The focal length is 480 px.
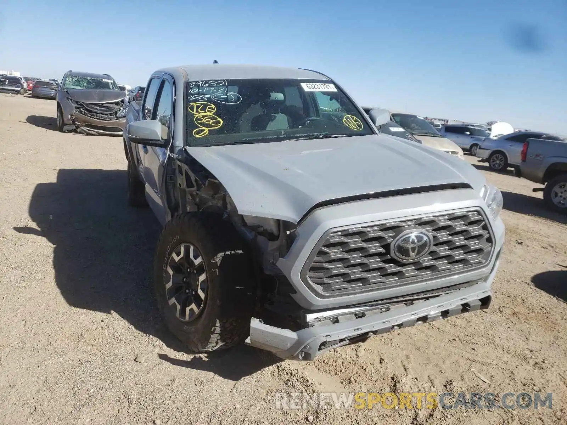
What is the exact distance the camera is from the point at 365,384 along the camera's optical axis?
10.1 ft

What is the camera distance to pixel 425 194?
279cm

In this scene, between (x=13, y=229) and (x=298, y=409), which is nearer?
(x=298, y=409)

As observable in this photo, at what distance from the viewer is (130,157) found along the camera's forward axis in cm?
646

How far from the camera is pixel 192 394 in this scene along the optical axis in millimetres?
2914

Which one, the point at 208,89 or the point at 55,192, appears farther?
the point at 55,192

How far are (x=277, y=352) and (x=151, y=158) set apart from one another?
106 inches

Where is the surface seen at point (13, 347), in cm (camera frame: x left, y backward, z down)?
(187, -333, 93)

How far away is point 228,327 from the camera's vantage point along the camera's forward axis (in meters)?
2.95

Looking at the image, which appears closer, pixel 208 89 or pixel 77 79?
pixel 208 89

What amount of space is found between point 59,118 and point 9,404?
545 inches

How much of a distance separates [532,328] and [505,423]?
1442 mm

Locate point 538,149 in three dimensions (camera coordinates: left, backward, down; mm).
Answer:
(-5171, -9734, -1267)

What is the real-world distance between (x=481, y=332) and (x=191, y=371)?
89.2 inches

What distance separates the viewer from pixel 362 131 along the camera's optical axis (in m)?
4.39

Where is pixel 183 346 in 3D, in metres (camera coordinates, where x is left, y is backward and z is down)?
(0.71, -3.41, 0.95)

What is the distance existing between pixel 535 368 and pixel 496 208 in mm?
1152

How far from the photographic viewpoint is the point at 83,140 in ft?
44.0

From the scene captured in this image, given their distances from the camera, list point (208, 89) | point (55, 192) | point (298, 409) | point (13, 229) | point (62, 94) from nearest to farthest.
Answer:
point (298, 409)
point (208, 89)
point (13, 229)
point (55, 192)
point (62, 94)

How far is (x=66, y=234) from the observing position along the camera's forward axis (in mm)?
5574

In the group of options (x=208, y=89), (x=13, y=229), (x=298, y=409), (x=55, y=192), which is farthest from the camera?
(x=55, y=192)

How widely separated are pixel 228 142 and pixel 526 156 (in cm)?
821

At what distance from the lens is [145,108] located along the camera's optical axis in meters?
5.62
